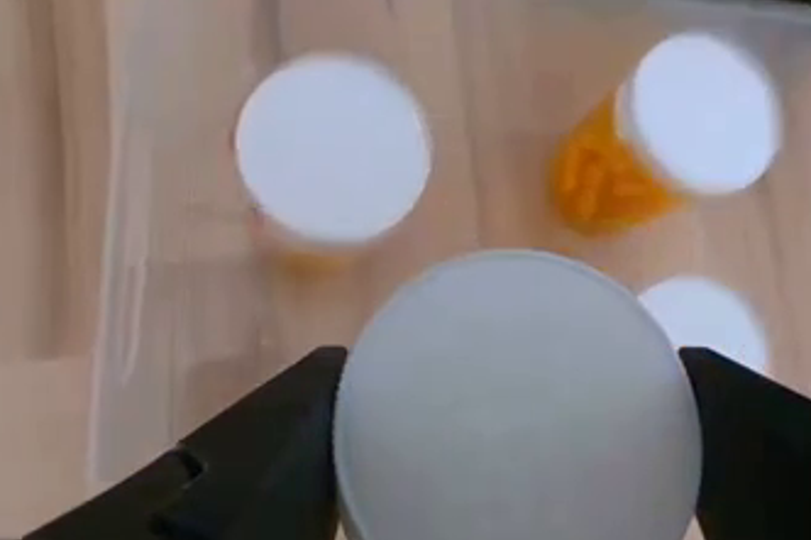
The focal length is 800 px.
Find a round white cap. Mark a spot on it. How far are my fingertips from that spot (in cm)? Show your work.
Where the fingertips would meet: pixel (528, 379), depth ~ 10.9 cm
Round white cap: pixel (699, 116), depth ~ 21.4 cm
Ahead = object depth - fingertip depth = 21.4 - 10.9 = 10.5 cm
Right of the fingertips ~ 5.6 cm
Down from the fingertips ~ -5.3 cm
Total distance = sqrt(ahead**2 + right**2 + down**2) = sqrt(10.5**2 + 5.6**2 + (-5.3)**2) = 13.0 cm
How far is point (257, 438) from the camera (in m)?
0.076
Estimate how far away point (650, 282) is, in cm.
27.8
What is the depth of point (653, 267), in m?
0.280
